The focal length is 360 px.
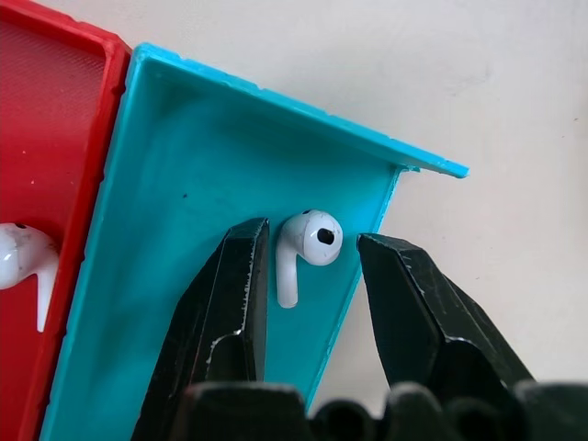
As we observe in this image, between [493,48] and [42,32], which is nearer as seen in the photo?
[42,32]

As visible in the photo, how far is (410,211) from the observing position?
0.394 ft

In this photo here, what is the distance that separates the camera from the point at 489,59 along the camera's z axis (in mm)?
117

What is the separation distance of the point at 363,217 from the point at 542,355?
4.39 inches

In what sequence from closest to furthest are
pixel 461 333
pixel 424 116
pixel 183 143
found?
pixel 461 333 → pixel 183 143 → pixel 424 116

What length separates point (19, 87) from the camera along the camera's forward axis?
0.273 ft

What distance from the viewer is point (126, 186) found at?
8.0cm

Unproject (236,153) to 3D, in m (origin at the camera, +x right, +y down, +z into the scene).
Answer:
(-0.014, -0.018, 0.097)

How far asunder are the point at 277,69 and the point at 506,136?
0.08 metres

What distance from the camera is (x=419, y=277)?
7.2 centimetres

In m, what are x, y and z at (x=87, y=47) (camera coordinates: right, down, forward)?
(-0.043, -0.037, 0.077)

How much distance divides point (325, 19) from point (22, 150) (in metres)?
0.09

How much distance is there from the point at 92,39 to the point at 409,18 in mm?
87

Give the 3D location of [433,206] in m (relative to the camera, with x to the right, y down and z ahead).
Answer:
(0.048, -0.005, 0.122)

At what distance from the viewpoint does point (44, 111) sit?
3.38 inches

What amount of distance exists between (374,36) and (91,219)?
0.09 metres

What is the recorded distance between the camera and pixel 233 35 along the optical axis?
0.10 m

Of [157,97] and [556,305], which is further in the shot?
[556,305]

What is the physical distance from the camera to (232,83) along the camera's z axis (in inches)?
2.62

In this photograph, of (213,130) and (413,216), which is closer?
(213,130)

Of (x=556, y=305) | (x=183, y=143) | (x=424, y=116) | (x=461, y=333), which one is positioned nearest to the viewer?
(x=461, y=333)

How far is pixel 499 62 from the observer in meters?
0.12
